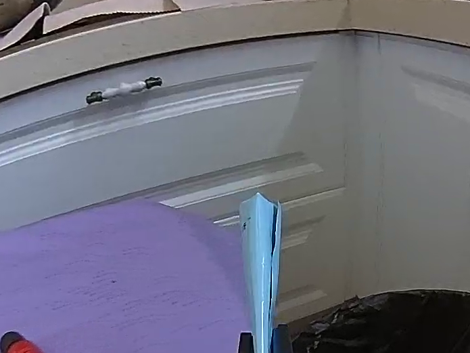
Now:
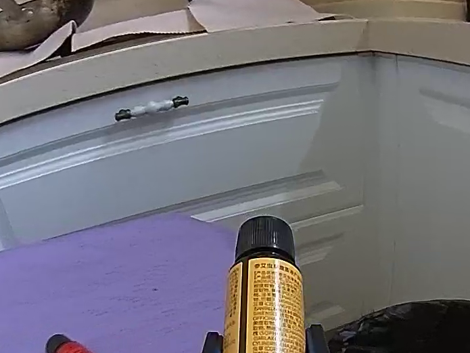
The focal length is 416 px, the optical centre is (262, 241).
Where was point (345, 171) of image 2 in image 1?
[325, 152]
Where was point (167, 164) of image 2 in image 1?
[140, 148]
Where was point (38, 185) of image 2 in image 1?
[10, 172]
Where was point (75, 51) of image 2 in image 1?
[46, 33]
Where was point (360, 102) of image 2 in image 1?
[340, 82]
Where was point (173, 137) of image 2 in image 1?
[145, 119]
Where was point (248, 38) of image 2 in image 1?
[224, 16]
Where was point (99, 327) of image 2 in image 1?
[55, 323]
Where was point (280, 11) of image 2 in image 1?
out of view
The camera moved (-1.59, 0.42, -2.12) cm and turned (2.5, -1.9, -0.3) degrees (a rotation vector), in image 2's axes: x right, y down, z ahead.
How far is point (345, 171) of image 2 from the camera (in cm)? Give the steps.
Same point in image 1: (325, 152)
Lens distortion: small
Corrected for the turn = (325, 152) rotated by (-2.5, 1.9, 0.3) degrees = (339, 171)
Parallax in x = 339 − 345 = -6 px, too small to triangulate
Depth by eye ≈ 80.3 cm
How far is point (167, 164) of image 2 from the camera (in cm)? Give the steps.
Same point in image 1: (140, 148)
Lens distortion: too large to triangulate
Depth by eye ≈ 67.9 cm
